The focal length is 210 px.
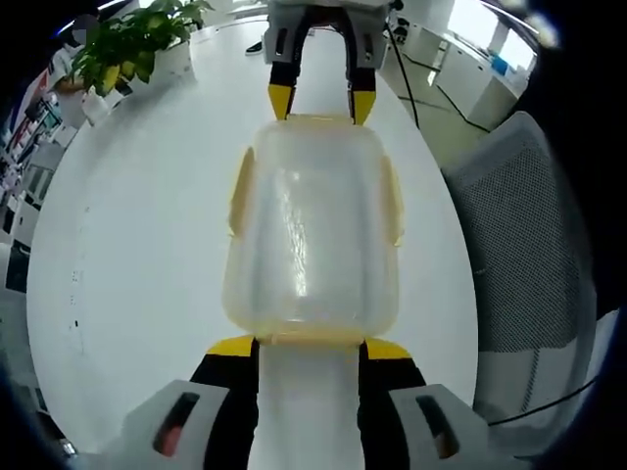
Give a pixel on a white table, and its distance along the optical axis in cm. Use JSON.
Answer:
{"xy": [137, 274], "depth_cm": 18.6}

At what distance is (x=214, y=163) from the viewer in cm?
23.6

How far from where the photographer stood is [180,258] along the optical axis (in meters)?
0.195

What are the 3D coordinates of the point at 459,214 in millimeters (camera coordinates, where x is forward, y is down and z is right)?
(238, -40, 213)

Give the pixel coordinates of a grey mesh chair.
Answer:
(529, 245)

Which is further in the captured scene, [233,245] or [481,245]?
[481,245]

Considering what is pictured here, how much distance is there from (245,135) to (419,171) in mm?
244

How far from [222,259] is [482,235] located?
1.067 feet

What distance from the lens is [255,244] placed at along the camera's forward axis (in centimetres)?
17.2

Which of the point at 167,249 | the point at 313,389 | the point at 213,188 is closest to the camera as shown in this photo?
the point at 313,389

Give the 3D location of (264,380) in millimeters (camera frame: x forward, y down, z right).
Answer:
(159, 128, -43)

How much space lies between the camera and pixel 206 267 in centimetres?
19.3

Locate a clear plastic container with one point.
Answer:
[312, 235]

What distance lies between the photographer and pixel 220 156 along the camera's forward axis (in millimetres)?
240

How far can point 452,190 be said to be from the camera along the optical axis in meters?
0.241

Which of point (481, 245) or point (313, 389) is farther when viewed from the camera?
point (481, 245)

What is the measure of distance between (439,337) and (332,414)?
135 mm

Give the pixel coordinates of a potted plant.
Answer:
(137, 44)

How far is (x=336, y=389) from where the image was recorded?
6.19 inches

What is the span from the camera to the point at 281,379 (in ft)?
0.524

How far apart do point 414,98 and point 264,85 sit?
221.9cm
